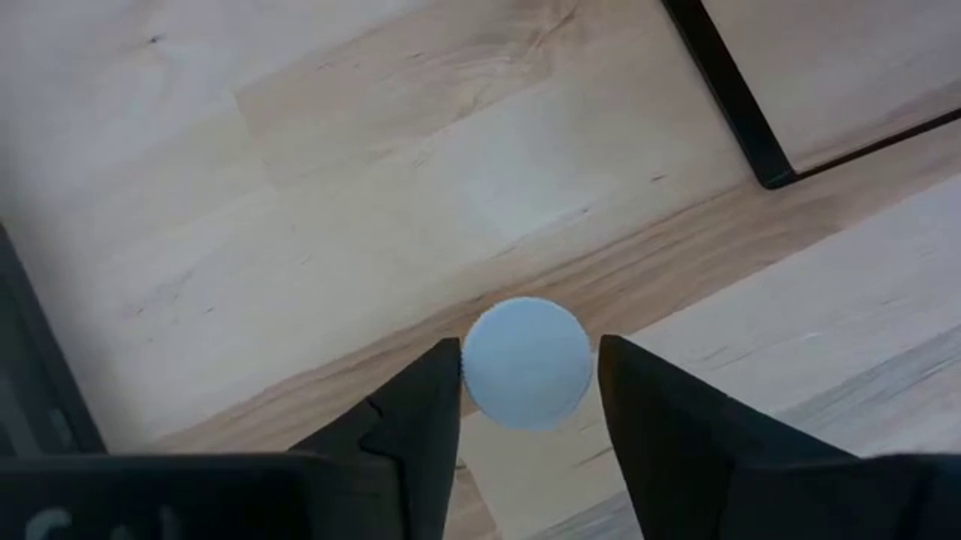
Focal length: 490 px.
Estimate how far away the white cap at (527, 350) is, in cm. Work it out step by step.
Real span ≈ 2.7 cm
Endpoints: (527, 297), (527, 428)
Span in pixels = 428 - 297 = 131 px
Distance = focal length × real span / span in pixels = 490 × 2.7 / 131 = 10.1 cm
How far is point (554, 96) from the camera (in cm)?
16.5
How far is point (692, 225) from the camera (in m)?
0.16
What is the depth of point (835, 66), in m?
0.16
